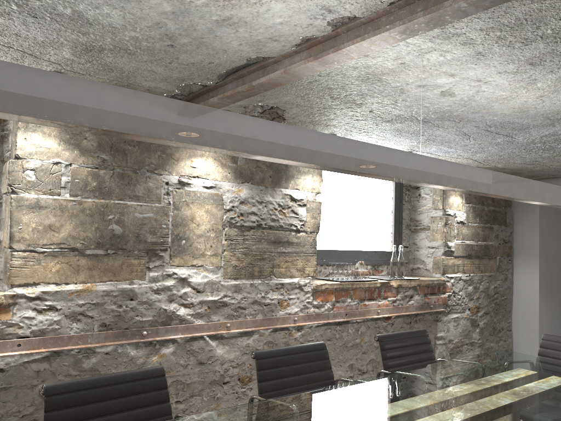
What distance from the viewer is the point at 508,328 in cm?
537

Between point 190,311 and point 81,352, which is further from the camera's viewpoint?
point 190,311

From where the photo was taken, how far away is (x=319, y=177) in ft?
12.1

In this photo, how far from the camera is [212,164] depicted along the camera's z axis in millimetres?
3110

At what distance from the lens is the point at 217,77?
2.34 meters

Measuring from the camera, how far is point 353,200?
4465mm

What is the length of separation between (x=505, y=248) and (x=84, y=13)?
4949 millimetres

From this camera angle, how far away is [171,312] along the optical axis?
289cm

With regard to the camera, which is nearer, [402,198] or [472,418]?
[472,418]

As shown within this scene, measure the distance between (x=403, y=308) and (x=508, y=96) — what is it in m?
2.24

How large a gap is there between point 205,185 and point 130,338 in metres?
1.01

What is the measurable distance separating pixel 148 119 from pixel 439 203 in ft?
12.9

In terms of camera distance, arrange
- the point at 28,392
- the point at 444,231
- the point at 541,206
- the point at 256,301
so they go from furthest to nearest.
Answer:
the point at 541,206
the point at 444,231
the point at 256,301
the point at 28,392

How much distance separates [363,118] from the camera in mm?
3010

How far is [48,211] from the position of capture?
2.50 metres

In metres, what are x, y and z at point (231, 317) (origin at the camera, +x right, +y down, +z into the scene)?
(-0.32, 0.70, 3.16)

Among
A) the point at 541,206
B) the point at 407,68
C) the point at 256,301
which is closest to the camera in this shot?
the point at 407,68

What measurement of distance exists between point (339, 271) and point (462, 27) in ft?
8.12

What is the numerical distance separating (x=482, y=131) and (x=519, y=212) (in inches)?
104

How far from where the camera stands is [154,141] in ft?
4.27

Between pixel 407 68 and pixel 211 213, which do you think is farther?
pixel 211 213

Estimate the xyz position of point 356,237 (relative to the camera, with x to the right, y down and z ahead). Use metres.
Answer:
(0.70, 0.25, 4.48)

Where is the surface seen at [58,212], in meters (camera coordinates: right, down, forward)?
(-1.15, 0.01, 2.53)
